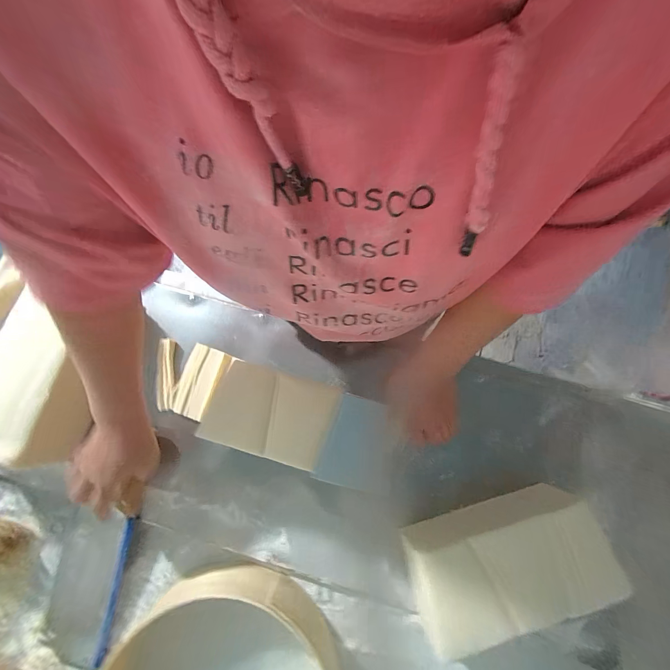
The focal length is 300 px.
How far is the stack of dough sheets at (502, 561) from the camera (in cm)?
39.1
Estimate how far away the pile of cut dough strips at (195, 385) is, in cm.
47.7
